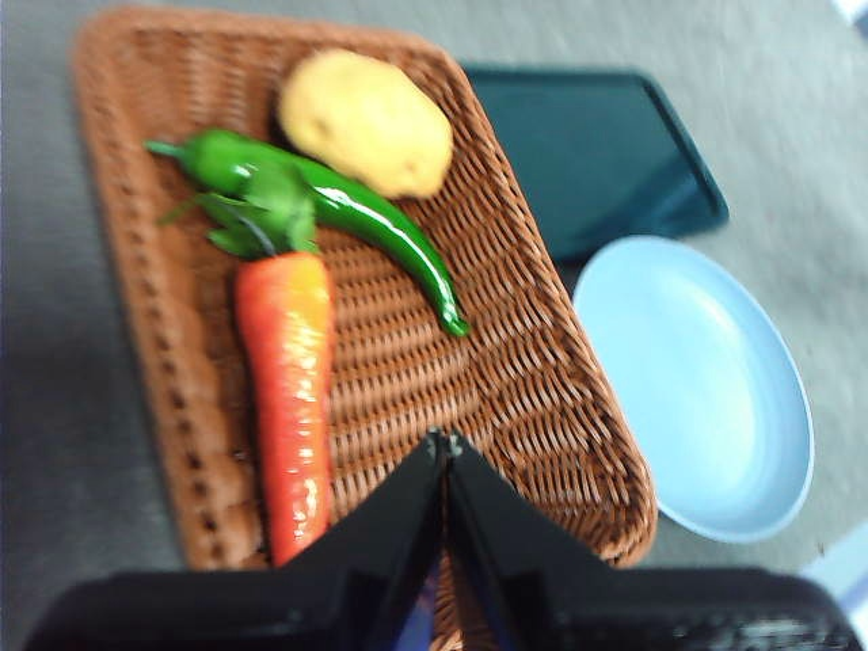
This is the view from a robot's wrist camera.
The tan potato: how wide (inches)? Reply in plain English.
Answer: The tan potato: about 2.3 inches.
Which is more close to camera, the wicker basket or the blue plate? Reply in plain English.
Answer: That's the wicker basket.
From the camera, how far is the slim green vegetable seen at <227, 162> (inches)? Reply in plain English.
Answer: It's roughly 11.2 inches from the lens.
